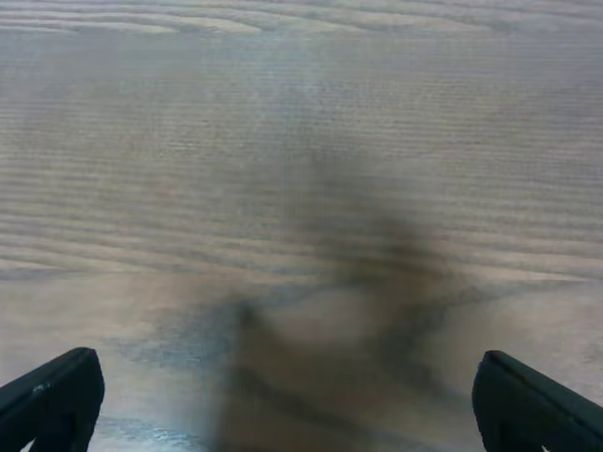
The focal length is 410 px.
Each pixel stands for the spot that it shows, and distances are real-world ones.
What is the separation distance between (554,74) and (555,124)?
4.2 centimetres

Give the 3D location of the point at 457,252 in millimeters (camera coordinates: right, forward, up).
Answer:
(79, 210, -14)

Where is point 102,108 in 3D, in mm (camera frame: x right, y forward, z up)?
(-127, 253, 75)

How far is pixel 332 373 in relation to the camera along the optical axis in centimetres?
18.3

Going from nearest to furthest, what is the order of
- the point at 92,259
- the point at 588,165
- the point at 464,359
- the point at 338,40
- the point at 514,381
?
the point at 514,381, the point at 464,359, the point at 92,259, the point at 588,165, the point at 338,40

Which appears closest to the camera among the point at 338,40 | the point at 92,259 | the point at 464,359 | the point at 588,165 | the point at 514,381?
the point at 514,381

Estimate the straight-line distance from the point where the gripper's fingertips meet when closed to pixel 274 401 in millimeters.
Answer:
93

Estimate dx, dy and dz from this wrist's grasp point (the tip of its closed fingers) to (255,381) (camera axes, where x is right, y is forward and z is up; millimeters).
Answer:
(-16, 86, -36)

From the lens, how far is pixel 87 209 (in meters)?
0.221

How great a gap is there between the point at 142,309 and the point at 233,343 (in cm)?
4.8

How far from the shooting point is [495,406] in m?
0.087

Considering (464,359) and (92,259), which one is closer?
(464,359)

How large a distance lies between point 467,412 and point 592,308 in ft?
0.264

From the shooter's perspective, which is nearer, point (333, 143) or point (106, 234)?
point (106, 234)

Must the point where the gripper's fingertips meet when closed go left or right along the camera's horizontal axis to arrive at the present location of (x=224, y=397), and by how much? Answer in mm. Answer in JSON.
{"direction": "left", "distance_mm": 29}

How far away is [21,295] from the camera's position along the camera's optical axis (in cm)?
19.8

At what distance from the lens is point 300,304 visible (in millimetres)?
197

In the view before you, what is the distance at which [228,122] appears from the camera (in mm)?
248

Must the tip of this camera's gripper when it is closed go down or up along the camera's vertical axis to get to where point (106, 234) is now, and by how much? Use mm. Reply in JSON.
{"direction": "up", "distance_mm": 30}

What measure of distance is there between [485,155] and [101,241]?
0.218m

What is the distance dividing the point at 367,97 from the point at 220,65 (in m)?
0.099

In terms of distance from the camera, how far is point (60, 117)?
250mm

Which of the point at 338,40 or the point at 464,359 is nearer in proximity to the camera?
the point at 464,359

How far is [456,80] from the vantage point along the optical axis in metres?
0.262

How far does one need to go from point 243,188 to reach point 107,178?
0.080 meters

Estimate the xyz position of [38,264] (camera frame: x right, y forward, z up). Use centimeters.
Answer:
(-13.8, 20.6, -2.0)

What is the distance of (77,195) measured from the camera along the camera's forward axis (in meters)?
0.224
